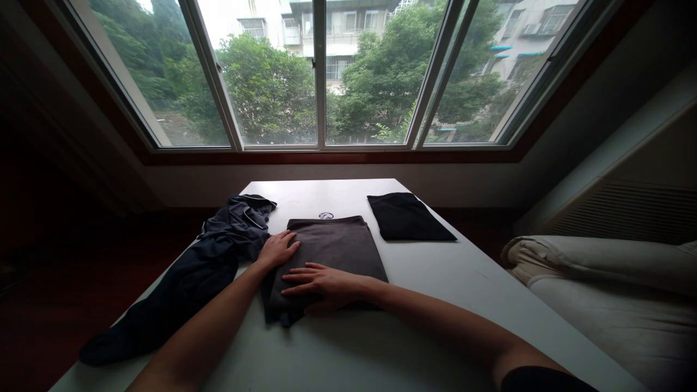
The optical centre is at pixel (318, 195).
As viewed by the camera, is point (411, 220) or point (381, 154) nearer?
point (411, 220)

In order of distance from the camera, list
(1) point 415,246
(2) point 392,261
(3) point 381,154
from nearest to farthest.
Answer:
1. (2) point 392,261
2. (1) point 415,246
3. (3) point 381,154

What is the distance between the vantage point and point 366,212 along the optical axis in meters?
0.715

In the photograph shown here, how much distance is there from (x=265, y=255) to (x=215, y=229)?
0.262 metres

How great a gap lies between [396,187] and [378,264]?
636 millimetres

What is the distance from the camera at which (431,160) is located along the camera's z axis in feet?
5.173

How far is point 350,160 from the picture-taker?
1552 millimetres

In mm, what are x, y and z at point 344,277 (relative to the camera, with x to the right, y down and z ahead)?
(56, 235, 366)

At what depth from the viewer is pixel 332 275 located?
37.5 centimetres

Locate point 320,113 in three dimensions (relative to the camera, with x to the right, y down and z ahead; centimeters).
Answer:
(1.5, -78.8, 123.2)

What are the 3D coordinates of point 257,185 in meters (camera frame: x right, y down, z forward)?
(-0.380, -0.079, 1.060)

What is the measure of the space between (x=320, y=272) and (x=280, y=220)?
342 mm

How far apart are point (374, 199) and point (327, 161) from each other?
856 millimetres

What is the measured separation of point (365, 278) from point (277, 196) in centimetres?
65.4

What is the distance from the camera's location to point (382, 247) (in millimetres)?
525

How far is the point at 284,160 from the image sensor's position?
4.900ft

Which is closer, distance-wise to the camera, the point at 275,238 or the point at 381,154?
the point at 275,238

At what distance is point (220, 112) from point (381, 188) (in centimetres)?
131.5

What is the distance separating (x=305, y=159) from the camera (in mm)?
1488

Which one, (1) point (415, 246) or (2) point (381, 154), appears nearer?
(1) point (415, 246)

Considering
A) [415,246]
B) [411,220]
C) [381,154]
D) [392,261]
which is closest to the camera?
[392,261]

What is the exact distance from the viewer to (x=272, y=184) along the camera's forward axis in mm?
1069

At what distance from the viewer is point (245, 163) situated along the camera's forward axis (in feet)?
5.107
